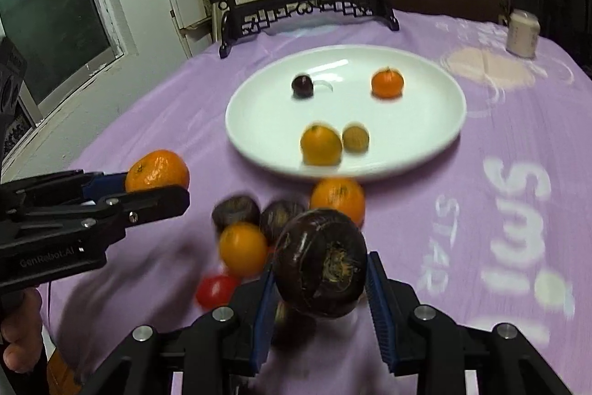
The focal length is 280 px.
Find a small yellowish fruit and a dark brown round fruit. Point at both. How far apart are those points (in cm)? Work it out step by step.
Small yellowish fruit: at (356, 138), depth ≈ 24.3 cm
Dark brown round fruit: at (322, 262), depth ≈ 10.2 cm
Offset in the image plane ≈ 7.8 cm
Depth offset = 24.3 − 10.2 = 14.1 cm
Distance = √(offset in the image plane² + depth offset²) = √(7.8² + 14.1²) = 16.1 cm
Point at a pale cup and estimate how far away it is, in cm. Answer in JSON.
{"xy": [521, 33], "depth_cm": 36.8}
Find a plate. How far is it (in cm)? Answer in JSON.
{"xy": [261, 138], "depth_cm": 28.5}
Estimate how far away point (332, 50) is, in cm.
36.4
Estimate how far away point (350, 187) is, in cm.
19.2
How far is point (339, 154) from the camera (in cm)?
23.4
